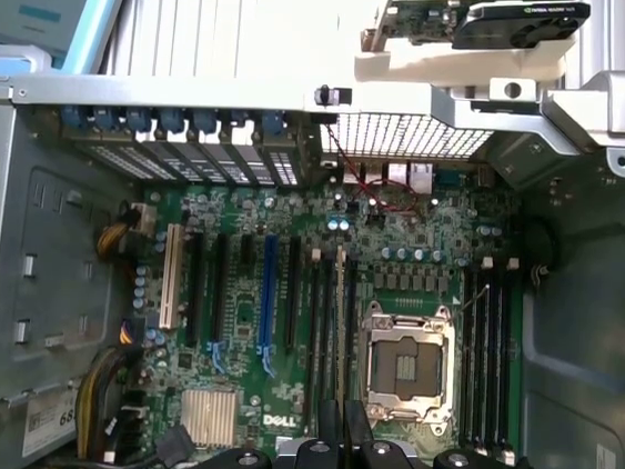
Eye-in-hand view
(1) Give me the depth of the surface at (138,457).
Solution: approximately 34.8 centimeters
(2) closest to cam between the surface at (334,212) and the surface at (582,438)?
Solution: the surface at (582,438)
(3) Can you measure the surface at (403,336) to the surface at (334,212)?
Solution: approximately 11.7 centimeters
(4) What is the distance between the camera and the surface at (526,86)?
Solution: approximately 23.8 centimeters
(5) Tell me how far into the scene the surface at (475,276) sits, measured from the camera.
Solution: approximately 35.7 centimeters
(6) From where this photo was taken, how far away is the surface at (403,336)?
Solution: approximately 35.3 centimeters
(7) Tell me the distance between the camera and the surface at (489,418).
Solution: approximately 34.1 centimeters
